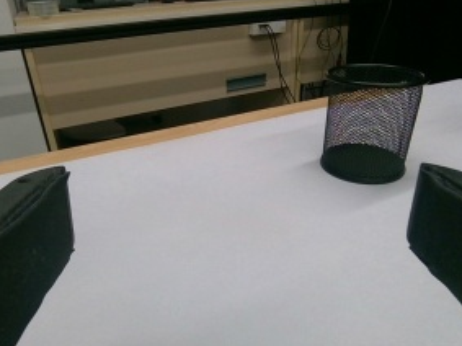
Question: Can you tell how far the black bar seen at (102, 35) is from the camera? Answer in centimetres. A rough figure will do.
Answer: 106

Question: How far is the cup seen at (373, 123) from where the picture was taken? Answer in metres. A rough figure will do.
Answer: 0.32

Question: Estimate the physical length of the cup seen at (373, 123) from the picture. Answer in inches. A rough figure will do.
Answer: 5

